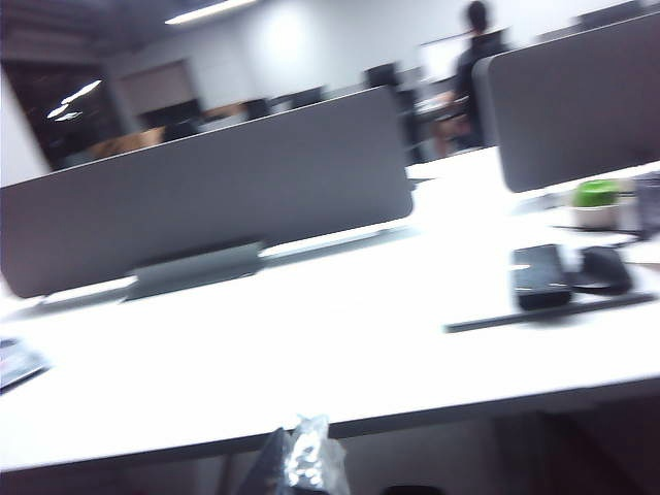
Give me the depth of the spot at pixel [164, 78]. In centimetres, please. 571.7 cm
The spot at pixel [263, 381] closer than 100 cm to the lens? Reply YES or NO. YES
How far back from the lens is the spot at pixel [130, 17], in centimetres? 555.6 cm
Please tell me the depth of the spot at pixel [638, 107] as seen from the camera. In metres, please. 1.052 m
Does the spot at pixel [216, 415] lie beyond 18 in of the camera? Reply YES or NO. YES
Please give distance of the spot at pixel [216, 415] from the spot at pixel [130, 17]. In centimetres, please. 614.7 cm
